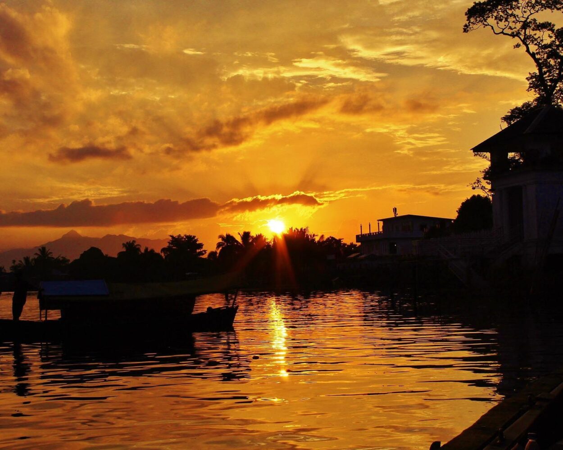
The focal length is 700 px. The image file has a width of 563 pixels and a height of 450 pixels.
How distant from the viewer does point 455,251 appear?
6172 cm

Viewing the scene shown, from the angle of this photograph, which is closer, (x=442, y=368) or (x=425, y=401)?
(x=425, y=401)

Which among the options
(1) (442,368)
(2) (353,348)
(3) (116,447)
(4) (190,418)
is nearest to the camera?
(3) (116,447)

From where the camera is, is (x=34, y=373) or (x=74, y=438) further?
(x=34, y=373)

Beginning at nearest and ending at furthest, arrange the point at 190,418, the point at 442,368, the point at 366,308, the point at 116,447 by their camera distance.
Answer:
1. the point at 116,447
2. the point at 190,418
3. the point at 442,368
4. the point at 366,308

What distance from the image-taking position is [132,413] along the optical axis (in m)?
15.9

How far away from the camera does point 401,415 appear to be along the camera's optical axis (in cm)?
1465

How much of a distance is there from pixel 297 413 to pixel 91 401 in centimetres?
567

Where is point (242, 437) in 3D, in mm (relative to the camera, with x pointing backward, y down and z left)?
(-13305, 4030, 739)

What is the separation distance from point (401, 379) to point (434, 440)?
22.0 ft

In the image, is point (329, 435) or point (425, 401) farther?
point (425, 401)

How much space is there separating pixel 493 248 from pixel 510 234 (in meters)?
2.60

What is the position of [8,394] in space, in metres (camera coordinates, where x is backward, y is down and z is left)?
(-19.31, 4.68, 7.51)

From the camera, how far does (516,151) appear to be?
63.4 metres

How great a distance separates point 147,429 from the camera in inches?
560

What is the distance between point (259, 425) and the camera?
1419 cm

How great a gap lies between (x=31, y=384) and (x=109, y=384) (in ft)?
8.60

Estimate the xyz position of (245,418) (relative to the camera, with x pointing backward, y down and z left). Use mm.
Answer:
(-14945, 4133, 763)

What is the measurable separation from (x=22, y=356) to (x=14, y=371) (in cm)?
502

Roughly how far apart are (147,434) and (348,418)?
4127 millimetres

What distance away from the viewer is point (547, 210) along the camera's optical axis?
2297 inches

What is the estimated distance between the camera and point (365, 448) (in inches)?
480

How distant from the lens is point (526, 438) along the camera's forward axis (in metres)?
10.4
